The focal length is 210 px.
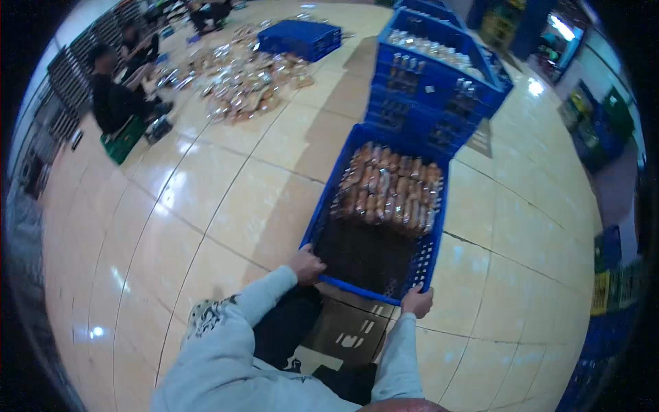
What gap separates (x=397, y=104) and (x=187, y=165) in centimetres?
103.9

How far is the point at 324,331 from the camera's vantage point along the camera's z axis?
0.65 meters

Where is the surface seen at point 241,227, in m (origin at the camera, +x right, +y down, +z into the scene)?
(-0.357, 0.083, 0.799)

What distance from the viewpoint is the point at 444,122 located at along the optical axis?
629 mm

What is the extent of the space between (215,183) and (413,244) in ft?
2.92

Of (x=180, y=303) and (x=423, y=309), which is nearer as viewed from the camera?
(x=423, y=309)

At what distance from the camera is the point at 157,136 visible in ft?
3.29

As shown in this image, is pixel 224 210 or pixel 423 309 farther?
pixel 224 210

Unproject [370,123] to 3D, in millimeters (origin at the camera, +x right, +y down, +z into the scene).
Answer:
(149, -307, 721)

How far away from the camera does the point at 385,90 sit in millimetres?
598

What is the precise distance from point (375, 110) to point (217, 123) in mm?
858

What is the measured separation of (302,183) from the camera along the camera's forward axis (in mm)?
870

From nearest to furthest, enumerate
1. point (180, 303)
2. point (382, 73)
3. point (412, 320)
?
point (412, 320) → point (382, 73) → point (180, 303)

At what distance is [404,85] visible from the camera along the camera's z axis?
0.56 m

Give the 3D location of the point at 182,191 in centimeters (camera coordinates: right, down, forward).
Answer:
(-74.0, -7.8, 87.1)

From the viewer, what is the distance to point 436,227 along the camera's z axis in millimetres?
626

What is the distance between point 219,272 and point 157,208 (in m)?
0.57

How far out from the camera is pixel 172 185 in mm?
891

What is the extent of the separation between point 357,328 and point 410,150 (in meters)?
0.69

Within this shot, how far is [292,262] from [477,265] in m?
0.77

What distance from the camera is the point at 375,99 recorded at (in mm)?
636

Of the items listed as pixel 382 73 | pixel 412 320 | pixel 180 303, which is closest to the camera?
pixel 412 320
